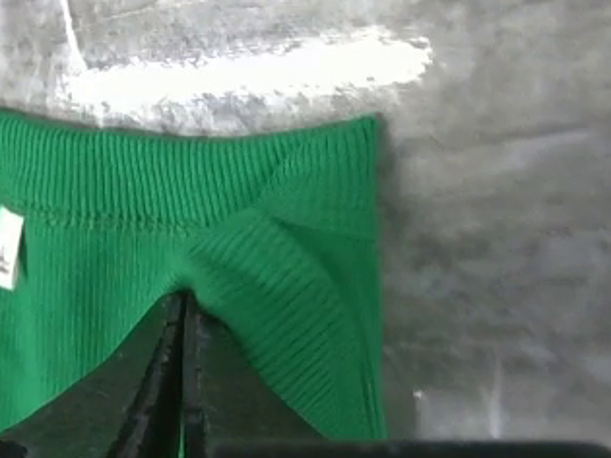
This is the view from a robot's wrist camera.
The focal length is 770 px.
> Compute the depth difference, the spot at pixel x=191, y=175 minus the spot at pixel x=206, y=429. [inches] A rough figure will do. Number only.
3
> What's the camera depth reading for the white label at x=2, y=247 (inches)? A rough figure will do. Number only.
7
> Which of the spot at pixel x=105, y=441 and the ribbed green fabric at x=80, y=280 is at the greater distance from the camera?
ribbed green fabric at x=80, y=280
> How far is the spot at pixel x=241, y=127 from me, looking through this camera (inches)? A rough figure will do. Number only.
6
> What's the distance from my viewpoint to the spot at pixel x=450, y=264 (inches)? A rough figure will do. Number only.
6
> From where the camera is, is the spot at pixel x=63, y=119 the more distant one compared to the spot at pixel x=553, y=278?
Yes.
